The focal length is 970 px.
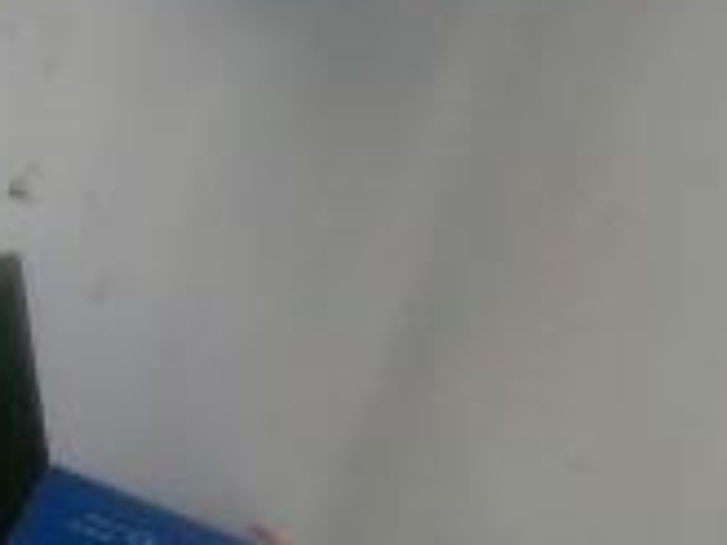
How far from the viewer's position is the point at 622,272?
0.943 ft

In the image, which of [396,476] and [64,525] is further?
[396,476]

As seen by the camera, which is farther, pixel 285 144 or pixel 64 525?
pixel 285 144

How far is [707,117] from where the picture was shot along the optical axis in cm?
28.1

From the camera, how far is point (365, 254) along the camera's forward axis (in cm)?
29.7

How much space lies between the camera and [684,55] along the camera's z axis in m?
0.281

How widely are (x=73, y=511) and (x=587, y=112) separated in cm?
19.3

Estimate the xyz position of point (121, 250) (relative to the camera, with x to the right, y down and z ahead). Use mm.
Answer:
(-76, -7, 306)

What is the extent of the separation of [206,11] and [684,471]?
203 mm

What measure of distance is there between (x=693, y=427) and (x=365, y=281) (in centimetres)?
10.9

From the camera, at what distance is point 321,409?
0.302 meters

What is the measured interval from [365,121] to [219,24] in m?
0.055

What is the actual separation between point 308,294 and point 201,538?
8.2 cm

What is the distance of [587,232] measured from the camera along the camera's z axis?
28.8 centimetres

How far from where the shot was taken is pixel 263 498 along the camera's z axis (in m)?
0.306

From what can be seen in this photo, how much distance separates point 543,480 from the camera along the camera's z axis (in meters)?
0.295

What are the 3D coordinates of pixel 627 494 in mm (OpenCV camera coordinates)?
(80, 68, 292)

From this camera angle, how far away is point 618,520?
29.3cm

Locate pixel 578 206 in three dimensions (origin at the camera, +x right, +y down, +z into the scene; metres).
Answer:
(0.065, -0.020, 0.288)

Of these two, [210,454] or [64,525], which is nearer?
[64,525]

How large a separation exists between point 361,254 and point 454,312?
0.110 ft
